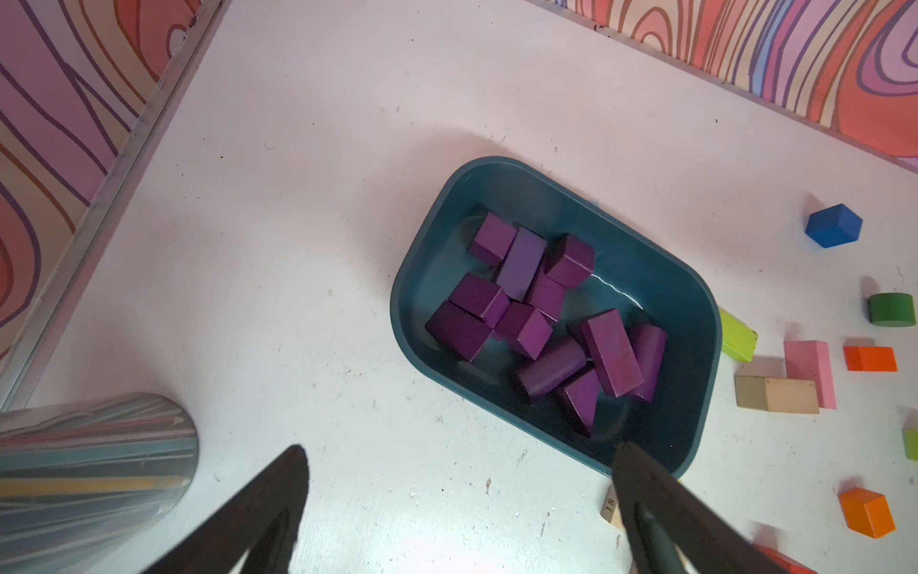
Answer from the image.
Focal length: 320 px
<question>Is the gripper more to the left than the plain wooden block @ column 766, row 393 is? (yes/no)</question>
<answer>yes</answer>
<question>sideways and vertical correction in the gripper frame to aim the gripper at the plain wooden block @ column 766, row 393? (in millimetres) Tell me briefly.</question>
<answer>Go 281 millimetres to the right and 131 millimetres down.</answer>
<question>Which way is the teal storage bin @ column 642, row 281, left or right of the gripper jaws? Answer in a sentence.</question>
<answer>The lateral correction needed for the teal storage bin @ column 642, row 281 is to the right.</answer>
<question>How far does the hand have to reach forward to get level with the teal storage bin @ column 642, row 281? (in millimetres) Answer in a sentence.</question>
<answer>The gripper's remaining advance to be level with the teal storage bin @ column 642, row 281 is 197 millimetres.</answer>
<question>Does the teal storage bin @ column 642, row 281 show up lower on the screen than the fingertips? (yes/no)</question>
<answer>No.</answer>
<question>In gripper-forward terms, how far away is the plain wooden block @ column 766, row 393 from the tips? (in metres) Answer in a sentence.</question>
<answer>In the gripper's forward direction, the gap from the tips to the plain wooden block @ column 766, row 393 measures 0.156 metres.</answer>
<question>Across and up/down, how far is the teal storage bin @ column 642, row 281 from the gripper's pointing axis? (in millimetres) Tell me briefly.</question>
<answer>It's 165 millimetres to the right and 44 millimetres down.</answer>
